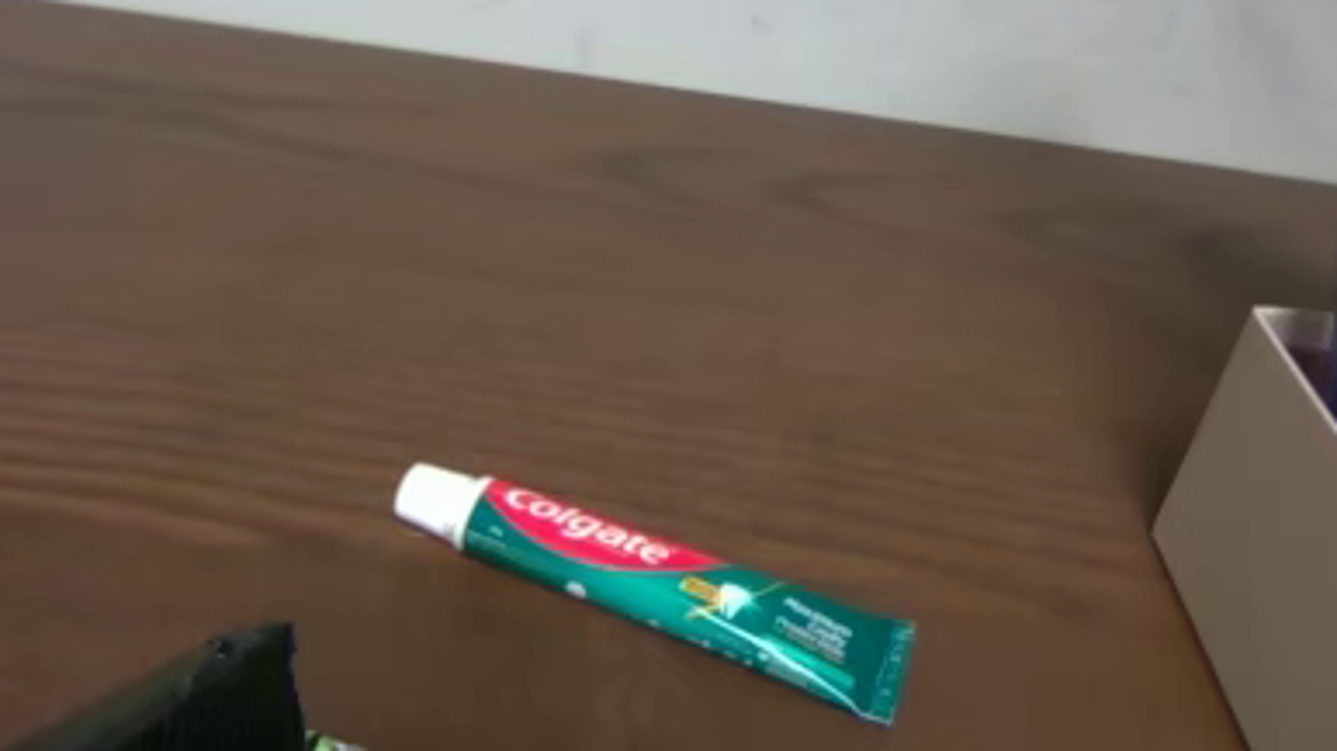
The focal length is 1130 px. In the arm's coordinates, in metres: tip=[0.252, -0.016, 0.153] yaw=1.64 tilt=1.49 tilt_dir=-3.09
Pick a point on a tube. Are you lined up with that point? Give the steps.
Tube: at (826, 648)
Where the gripper would land if lowered vertically: below the image
Error right in the image: about 0.035 m
Error up in the image: about 0.139 m
Image right, in the arm's axes = (cos(yaw), sin(yaw)) = (cos(1.64), sin(1.64)) = (-0.069, 0.998)
Image up, in the arm's axes = (-sin(yaw), cos(yaw)) = (-0.998, -0.069)
Move = error right * image right + error up * image up = 0.035 * (-0.069, 0.998) + 0.139 * (-0.998, -0.069) = (-0.141, 0.025) m
New position = tip + move = (0.252, -0.016) + (-0.141, 0.025) = (0.111, 0.009) m
Distance to move = sqrt((-0.141)^2 + 0.025^2) = 0.143 m
Lined up (within 0.02 m)? 0.143 >= 0.02, so no
